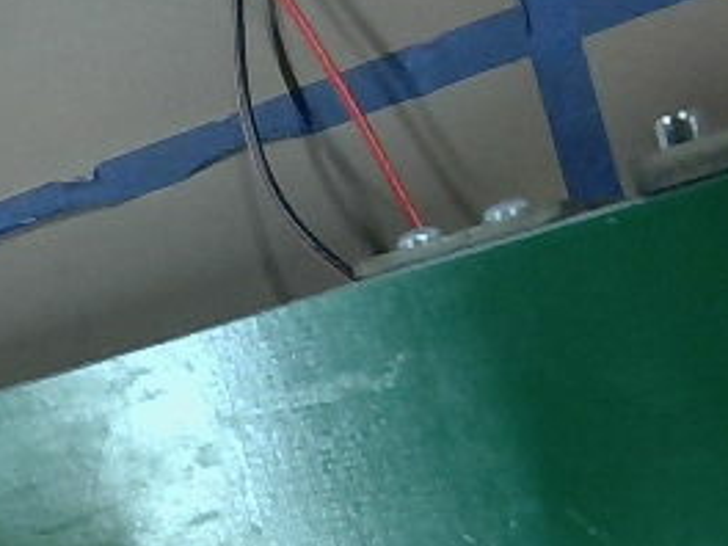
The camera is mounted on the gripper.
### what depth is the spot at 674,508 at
I'd estimate 18cm.

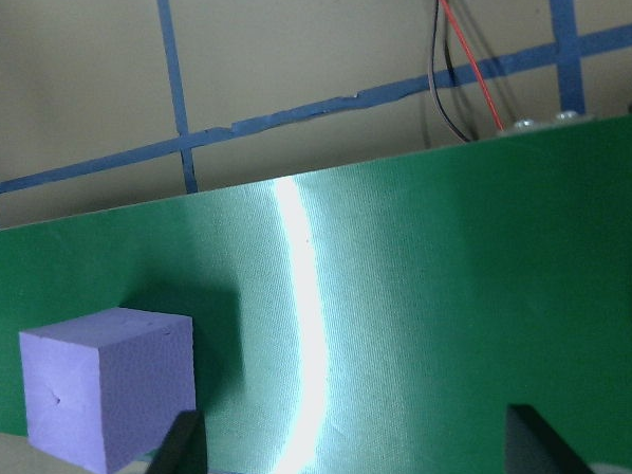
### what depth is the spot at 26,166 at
I'd estimate 42cm.

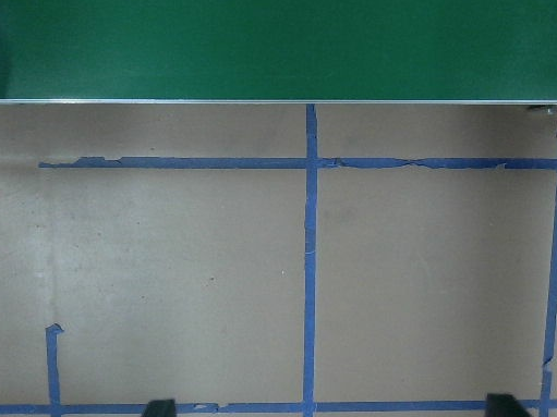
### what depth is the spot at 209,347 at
I'd estimate 49cm.

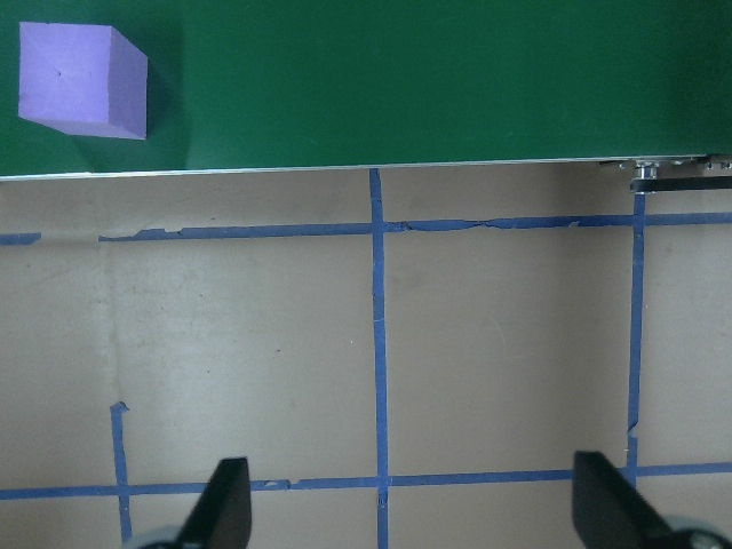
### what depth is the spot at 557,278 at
I'd estimate 49cm.

